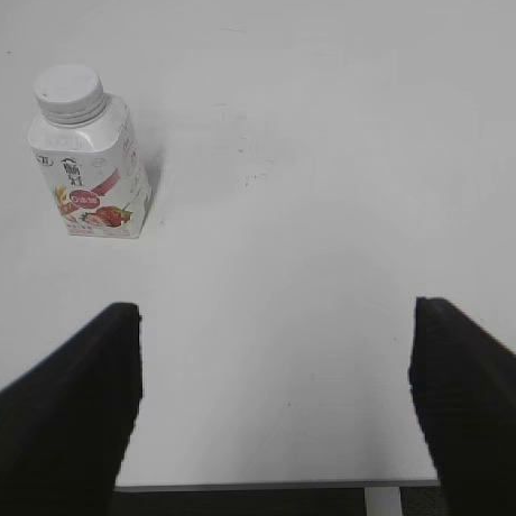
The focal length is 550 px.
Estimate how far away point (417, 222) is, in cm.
43.3
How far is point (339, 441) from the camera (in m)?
0.33
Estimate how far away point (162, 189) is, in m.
0.45
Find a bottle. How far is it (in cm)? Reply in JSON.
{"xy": [89, 171], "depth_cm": 35.7}
